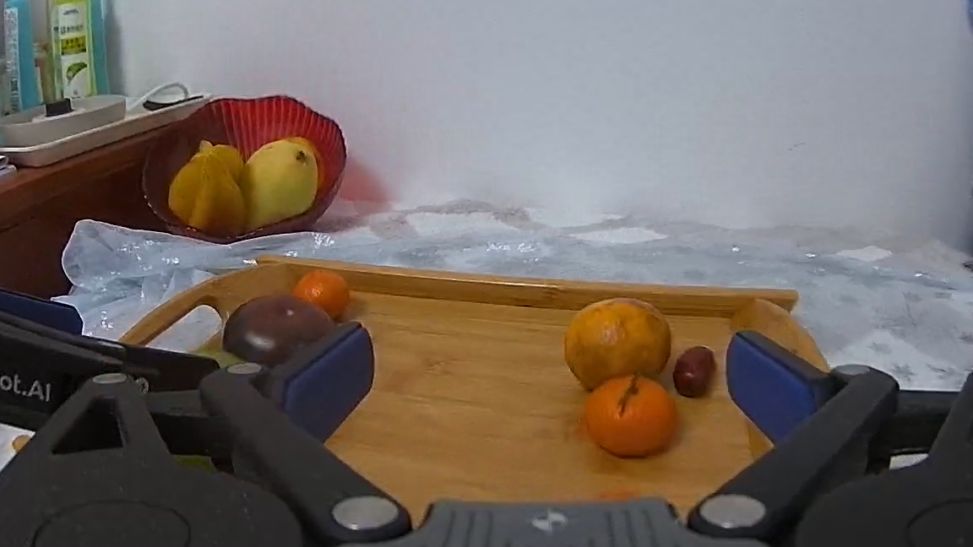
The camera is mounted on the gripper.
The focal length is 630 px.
<question>Which one is more distant from the lens: the tangerine or the date?
(a) the tangerine (b) the date</question>
<answer>b</answer>
<question>What's the minimum gripper opening that fits around the tangerine?
(a) 0.8 centimeters (b) 2.5 centimeters (c) 4.2 centimeters (d) 1.4 centimeters</question>
<answer>c</answer>
<question>I want to know how far the tangerine seen at (632, 415) is from the date seen at (693, 370).
(a) 6.0 centimeters (b) 1.8 centimeters (c) 2.7 centimeters (d) 4.0 centimeters</question>
<answer>a</answer>
